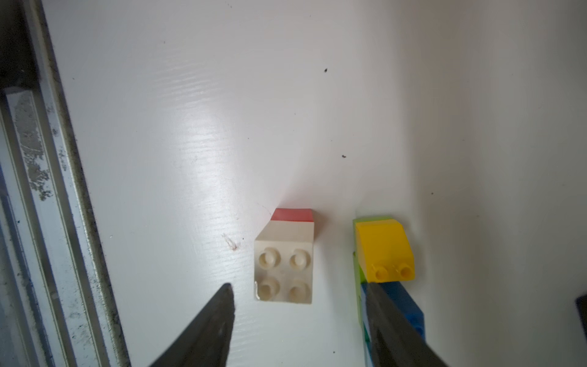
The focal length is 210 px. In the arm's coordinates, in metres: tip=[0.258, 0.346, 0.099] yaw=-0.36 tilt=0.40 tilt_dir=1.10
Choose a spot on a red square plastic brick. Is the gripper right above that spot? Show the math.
Red square plastic brick: at (284, 214)
Where the gripper would land: (303, 284)
Gap right in the picture ≈ -0.010 m
Gap up in the picture ≈ 0.022 m
Picture right, in the arm's axes = (cos(yaw), sin(yaw)) = (cos(-0.36), sin(-0.36)) = (0.936, -0.352)
Picture up, in the arm's axes = (-sin(yaw), cos(yaw)) = (0.352, 0.936)
Move = gap right * picture right + gap up * picture up = -0.010 * (0.936, -0.352) + 0.022 * (0.352, 0.936) = (-0.002, 0.024) m
Goal = tip + move = (0.258, 0.346) + (-0.002, 0.024) = (0.256, 0.370) m
Length of the move = sqrt((-0.002)^2 + 0.024^2) = 0.024 m
Lined up (within 0.02 m)? 0.024 >= 0.02, so no
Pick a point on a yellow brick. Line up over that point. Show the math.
Yellow brick: at (384, 251)
Where the gripper would land: (303, 284)
Gap right in the picture ≈ 0.057 m
Gap up in the picture ≈ 0.004 m
Picture right, in the arm's axes = (cos(yaw), sin(yaw)) = (cos(-0.36), sin(-0.36)) = (0.936, -0.352)
Picture up, in the arm's axes = (-sin(yaw), cos(yaw)) = (0.352, 0.936)
Move = gap right * picture right + gap up * picture up = 0.057 * (0.936, -0.352) + 0.004 * (0.352, 0.936) = (0.055, -0.016) m
Goal = tip + move = (0.258, 0.346) + (0.055, -0.016) = (0.313, 0.330) m
Length of the move = sqrt(0.055^2 + (-0.016)^2) = 0.057 m
Lined up before moving (within 0.02 m)? 0.057 >= 0.02, so no
